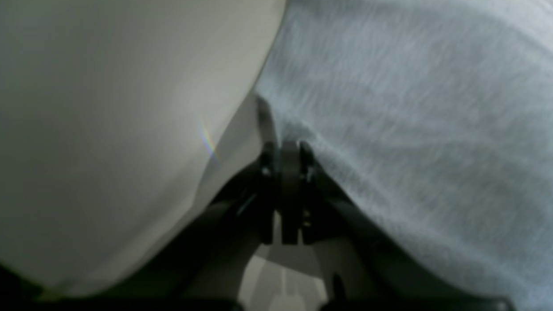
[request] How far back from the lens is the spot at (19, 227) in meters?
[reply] 0.165
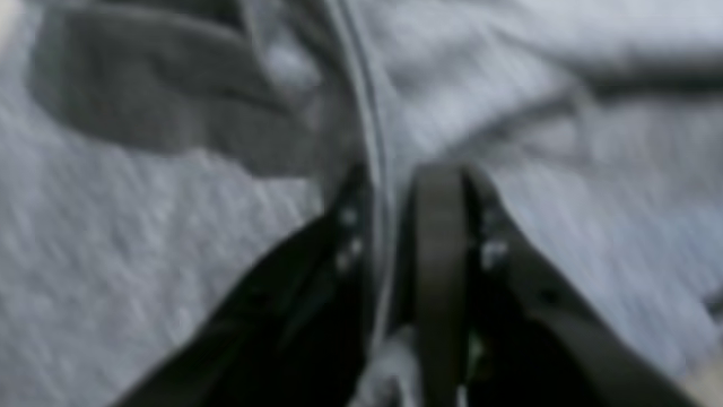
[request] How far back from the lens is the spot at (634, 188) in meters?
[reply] 0.201
